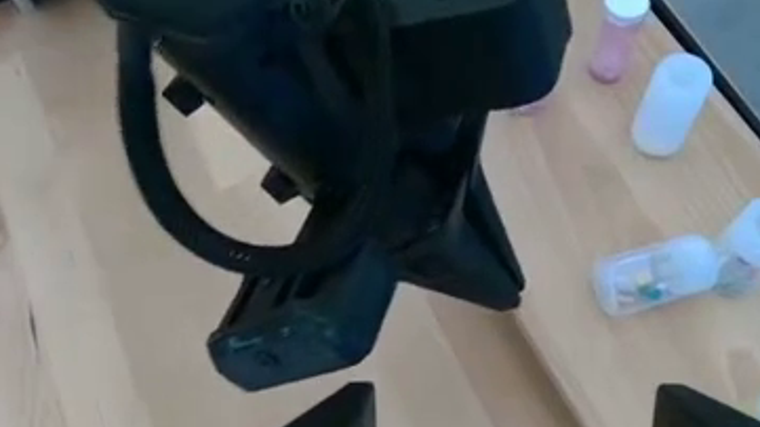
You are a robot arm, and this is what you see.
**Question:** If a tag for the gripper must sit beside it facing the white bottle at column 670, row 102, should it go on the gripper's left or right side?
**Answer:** right

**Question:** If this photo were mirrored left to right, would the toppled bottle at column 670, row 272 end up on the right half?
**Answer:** no

